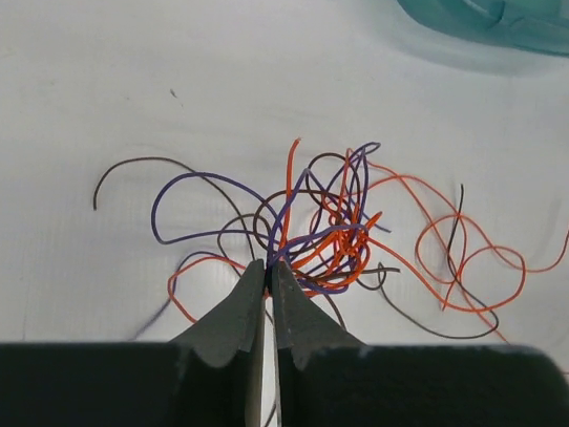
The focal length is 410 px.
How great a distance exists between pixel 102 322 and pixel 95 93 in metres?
0.167

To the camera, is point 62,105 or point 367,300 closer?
point 62,105

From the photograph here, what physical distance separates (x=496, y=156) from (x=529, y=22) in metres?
0.123

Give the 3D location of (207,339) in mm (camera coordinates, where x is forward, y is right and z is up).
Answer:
(78, -15, -24)

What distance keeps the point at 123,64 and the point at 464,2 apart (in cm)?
24.3

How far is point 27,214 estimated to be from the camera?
10.99 inches

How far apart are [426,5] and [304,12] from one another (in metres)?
0.097

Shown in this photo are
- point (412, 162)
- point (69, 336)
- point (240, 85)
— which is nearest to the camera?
point (69, 336)

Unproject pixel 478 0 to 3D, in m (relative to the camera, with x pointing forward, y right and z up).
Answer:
(0.281, 0.129, 0.143)

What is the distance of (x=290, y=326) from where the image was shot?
8.6 centimetres

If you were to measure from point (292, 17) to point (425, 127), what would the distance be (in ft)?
0.479

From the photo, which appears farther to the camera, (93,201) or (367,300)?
(367,300)

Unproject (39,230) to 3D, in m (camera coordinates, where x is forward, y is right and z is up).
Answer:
(0.280, -0.175, -0.012)

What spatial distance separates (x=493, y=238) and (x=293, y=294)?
0.330 m

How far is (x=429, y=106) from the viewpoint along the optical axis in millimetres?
365

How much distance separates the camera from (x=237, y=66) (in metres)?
0.321

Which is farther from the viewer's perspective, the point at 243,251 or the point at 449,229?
the point at 449,229

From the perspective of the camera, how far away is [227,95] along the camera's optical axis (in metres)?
0.318

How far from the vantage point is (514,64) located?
389mm

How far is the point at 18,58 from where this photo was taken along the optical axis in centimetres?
28.1

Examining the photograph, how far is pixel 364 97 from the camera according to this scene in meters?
0.348

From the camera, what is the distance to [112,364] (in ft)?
0.102

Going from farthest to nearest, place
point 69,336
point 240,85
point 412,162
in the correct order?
point 412,162 → point 240,85 → point 69,336
